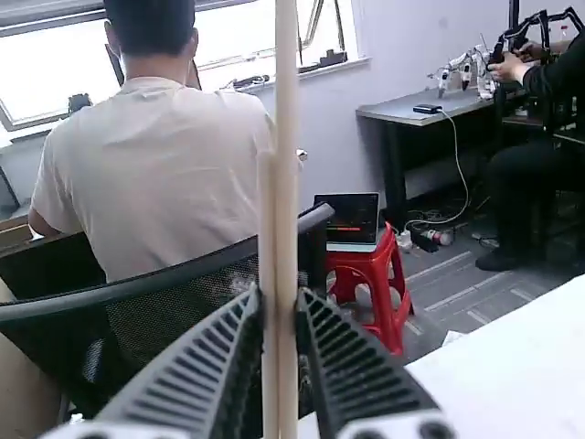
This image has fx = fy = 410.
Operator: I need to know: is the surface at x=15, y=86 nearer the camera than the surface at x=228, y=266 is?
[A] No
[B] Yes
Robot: [A]
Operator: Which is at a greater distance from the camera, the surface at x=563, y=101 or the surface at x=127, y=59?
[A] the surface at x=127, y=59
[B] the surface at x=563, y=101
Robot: [B]
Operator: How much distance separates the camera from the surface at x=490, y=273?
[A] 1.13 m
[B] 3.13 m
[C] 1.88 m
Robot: [C]
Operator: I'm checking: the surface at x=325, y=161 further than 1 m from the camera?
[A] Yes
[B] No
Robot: [A]
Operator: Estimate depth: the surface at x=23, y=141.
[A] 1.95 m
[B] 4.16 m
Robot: [A]
